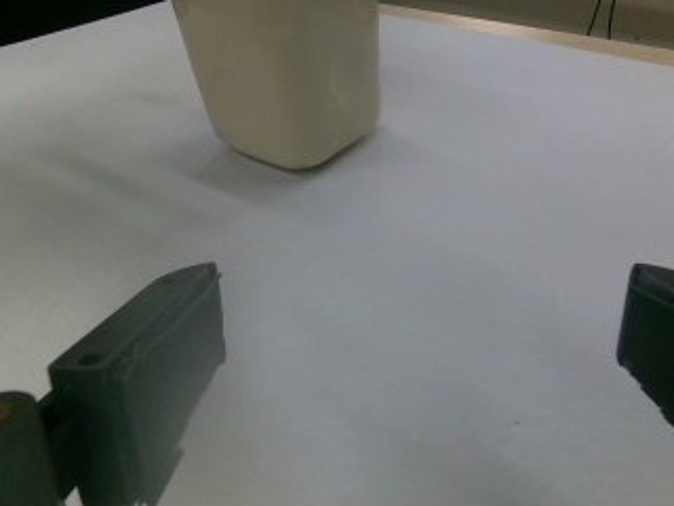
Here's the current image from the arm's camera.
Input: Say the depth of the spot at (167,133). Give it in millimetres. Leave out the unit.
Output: 301
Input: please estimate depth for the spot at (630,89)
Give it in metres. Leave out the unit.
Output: 0.289
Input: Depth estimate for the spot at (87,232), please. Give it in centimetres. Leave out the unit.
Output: 23.1
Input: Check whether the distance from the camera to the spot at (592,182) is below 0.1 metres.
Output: no
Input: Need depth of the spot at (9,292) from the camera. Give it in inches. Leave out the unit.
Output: 8.1
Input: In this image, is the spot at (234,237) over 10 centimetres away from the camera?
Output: yes
